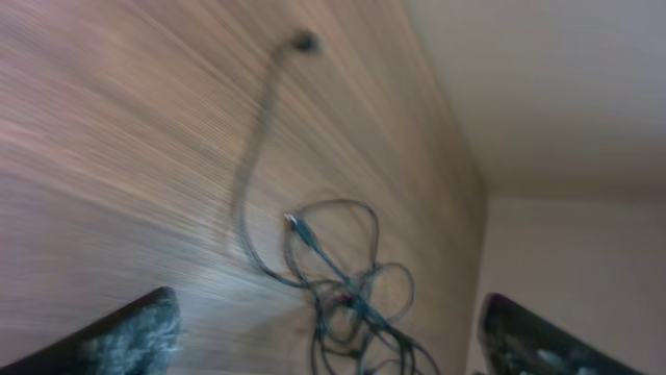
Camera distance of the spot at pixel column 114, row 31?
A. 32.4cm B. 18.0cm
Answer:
B. 18.0cm
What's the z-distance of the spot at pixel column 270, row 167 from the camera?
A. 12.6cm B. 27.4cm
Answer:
B. 27.4cm
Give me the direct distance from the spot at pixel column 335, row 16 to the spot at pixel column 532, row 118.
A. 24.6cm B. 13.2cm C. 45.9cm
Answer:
C. 45.9cm
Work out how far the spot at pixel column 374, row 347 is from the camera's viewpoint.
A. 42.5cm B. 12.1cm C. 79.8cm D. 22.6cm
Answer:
A. 42.5cm
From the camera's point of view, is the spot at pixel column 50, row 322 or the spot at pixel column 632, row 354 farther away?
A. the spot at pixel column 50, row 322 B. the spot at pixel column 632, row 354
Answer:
B. the spot at pixel column 632, row 354
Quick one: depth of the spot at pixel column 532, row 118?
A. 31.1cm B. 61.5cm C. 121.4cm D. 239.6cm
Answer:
B. 61.5cm
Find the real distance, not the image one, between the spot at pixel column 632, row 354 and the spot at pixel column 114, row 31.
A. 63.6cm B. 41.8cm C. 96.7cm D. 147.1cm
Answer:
C. 96.7cm
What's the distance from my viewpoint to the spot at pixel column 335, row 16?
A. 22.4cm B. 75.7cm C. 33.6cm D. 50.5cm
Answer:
C. 33.6cm
